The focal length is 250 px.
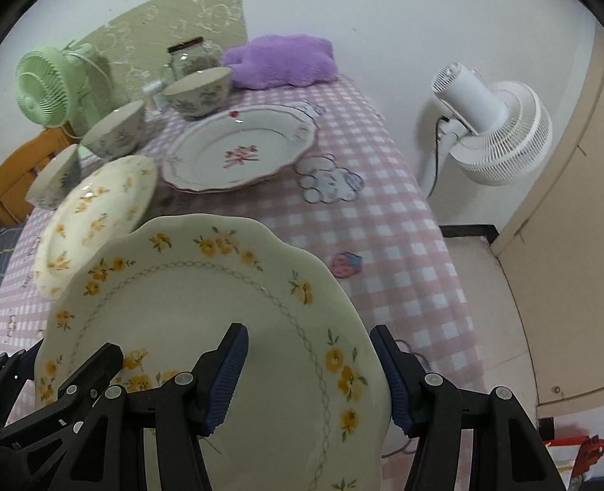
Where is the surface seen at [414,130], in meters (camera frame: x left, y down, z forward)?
(-0.318, -0.335, 0.622)

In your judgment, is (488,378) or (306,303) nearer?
(306,303)

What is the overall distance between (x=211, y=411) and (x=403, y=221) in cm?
20.8

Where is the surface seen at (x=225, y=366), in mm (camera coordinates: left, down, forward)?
(29, 44, 83)

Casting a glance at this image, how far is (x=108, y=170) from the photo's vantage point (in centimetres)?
26.3

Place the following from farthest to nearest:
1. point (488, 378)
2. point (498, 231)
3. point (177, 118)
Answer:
point (498, 231)
point (488, 378)
point (177, 118)

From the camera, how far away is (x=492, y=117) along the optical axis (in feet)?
1.170

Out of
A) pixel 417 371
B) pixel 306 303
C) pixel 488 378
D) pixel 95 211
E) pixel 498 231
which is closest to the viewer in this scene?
pixel 417 371

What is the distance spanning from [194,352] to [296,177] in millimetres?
193

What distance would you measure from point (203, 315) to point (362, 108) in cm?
37.1

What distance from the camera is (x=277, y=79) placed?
16.09 inches

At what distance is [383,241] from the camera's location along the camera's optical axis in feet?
0.671

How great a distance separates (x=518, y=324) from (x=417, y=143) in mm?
929

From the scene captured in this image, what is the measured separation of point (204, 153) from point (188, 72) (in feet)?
0.850

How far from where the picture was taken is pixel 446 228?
3.367 ft

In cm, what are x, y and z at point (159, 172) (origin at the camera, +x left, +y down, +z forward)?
(18.8, -10.0, 28.7)

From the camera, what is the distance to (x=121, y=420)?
0.156ft

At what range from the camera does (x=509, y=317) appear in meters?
0.821

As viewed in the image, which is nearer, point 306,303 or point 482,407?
point 482,407

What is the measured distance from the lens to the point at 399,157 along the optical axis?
0.895 feet

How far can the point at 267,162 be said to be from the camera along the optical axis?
0.873 feet

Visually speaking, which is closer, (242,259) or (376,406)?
(376,406)
